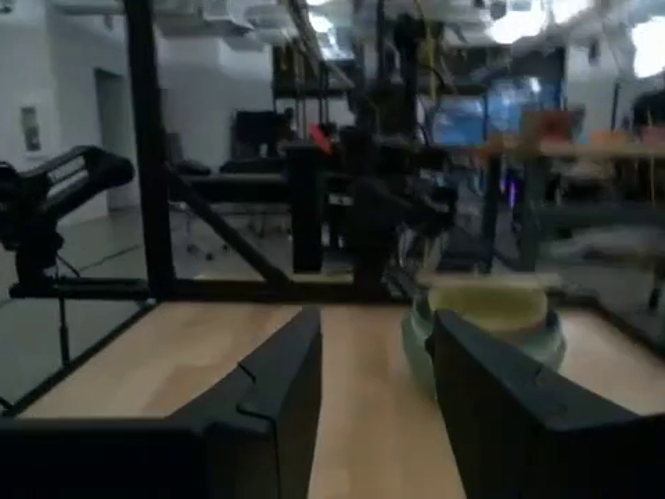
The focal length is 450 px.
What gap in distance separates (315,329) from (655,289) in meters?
3.721

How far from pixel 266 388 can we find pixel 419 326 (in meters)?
0.418

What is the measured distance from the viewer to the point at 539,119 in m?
2.350

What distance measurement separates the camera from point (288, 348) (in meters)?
0.081

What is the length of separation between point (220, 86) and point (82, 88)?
1.512 meters

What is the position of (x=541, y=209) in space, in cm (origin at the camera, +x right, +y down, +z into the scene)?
(99.7, -18.9, 216.1)

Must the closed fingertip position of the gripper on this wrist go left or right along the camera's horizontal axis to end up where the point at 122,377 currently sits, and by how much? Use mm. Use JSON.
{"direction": "left", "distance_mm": 255}

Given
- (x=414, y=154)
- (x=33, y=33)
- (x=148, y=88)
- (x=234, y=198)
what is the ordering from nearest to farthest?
1. (x=414, y=154)
2. (x=148, y=88)
3. (x=234, y=198)
4. (x=33, y=33)

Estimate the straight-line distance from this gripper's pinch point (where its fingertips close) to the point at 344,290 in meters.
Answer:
0.676

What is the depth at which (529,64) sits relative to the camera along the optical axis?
14.306ft

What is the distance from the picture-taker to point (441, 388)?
0.304 feet

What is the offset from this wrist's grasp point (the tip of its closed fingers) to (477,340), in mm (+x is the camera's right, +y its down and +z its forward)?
(18, -2, -24)

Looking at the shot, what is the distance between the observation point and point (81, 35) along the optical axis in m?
4.597

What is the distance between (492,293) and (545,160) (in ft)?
6.343

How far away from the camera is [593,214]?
2140 mm

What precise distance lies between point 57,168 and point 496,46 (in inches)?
177.89

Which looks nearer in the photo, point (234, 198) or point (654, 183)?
point (234, 198)

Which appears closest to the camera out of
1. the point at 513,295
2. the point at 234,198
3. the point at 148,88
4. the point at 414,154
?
the point at 513,295

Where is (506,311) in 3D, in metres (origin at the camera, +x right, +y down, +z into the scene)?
(0.188, 0.067, 0.489)

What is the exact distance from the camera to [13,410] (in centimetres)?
44.6

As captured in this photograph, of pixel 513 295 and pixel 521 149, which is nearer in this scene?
pixel 513 295

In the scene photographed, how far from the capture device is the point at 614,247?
252.6 centimetres

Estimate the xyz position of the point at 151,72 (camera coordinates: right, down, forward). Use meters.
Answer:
(-0.297, -0.290, 0.731)

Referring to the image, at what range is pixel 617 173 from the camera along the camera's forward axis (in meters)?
2.504

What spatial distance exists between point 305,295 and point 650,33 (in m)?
4.601

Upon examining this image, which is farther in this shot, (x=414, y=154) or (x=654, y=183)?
(x=654, y=183)

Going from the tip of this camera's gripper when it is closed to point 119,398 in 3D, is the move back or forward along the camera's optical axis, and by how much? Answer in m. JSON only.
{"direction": "forward", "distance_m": 0.368}
